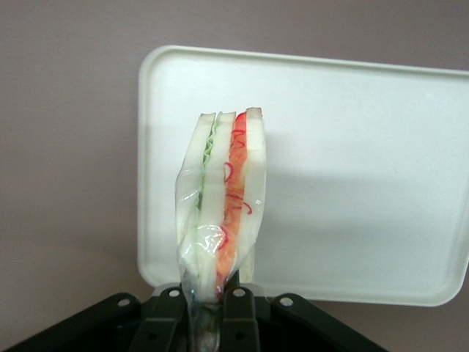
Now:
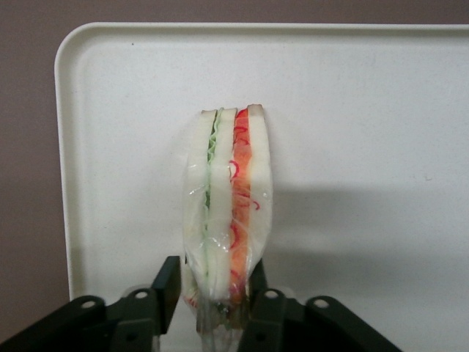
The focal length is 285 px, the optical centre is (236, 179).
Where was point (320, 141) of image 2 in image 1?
[325, 141]
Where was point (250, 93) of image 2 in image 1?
[279, 103]
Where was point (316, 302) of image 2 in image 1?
on the gripper
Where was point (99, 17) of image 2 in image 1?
[174, 40]
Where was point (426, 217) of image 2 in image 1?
[393, 198]
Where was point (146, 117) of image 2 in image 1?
hidden
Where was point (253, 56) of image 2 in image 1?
[283, 77]
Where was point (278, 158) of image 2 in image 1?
[295, 151]
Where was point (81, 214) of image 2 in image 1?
[151, 182]
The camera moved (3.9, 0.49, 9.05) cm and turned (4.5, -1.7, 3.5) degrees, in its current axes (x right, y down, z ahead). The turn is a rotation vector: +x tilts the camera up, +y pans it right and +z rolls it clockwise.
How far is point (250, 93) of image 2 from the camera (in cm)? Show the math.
Same point in image 1: (279, 103)
Lens distortion: small
Corrected for the turn = (279, 103) rotated by (-4.5, 1.7, -3.5) degrees = (283, 124)
Parallax in x = 283 - 250 = 33 px
Pixels from centre = 283 - 236 = 47 px
Depth = (focal length * move right - pixels from centre * move ahead) / parallax = (285 * 3.9 - 47 * 9.05) / 33 = (1111.5 - 425.35) / 33 = 686.15 / 33 = 20.8 cm
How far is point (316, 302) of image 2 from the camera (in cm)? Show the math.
Same point in image 1: it moves with the camera, so can't triangulate
Estimated depth ≈ 10.8 cm
